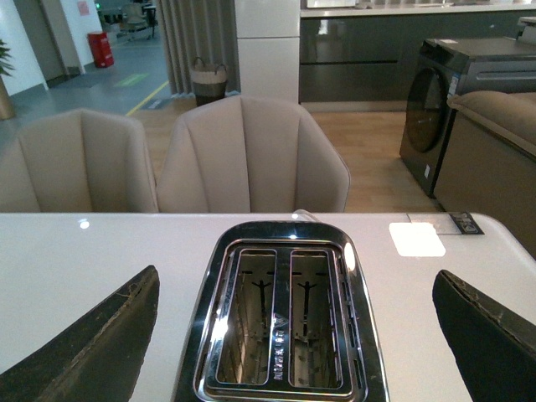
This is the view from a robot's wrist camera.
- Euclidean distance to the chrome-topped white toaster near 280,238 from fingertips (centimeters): 25.0
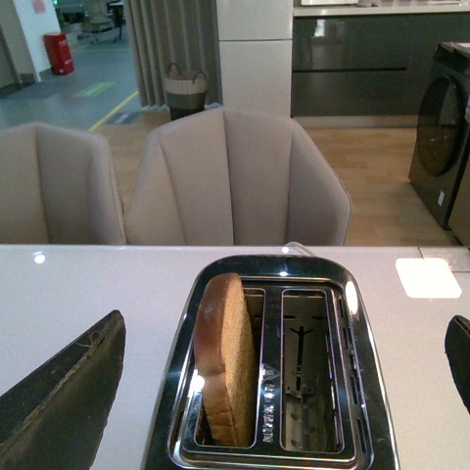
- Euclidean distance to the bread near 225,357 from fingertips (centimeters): 15.5
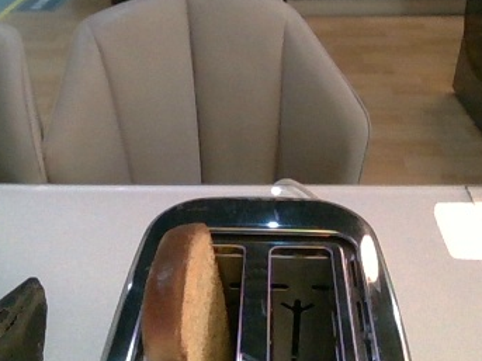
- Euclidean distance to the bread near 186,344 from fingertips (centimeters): 15.3
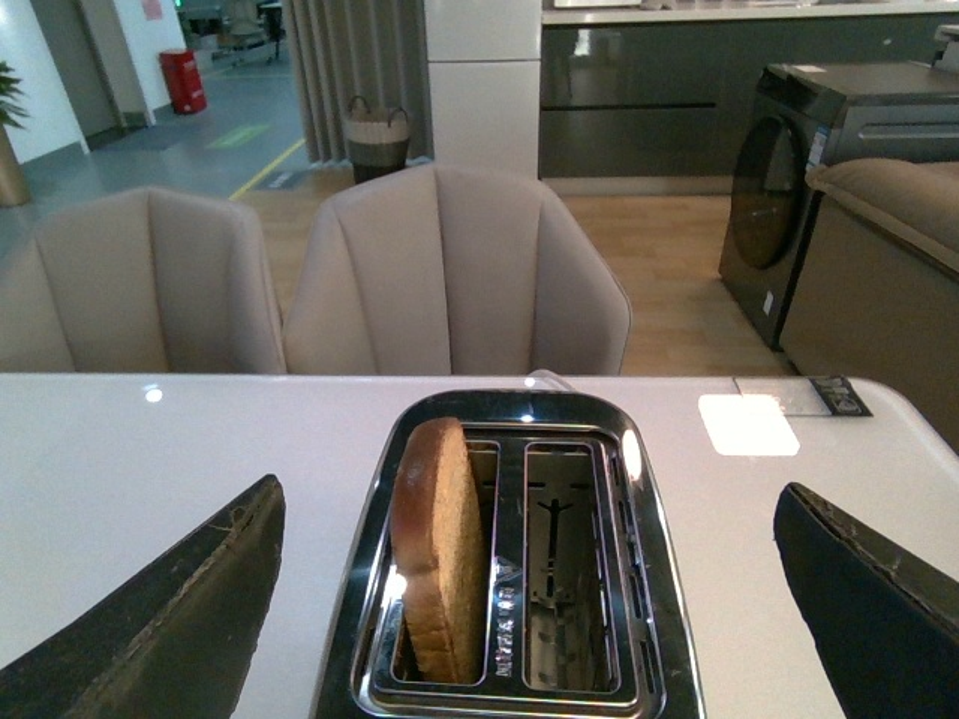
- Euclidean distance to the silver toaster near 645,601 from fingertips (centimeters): 18.0
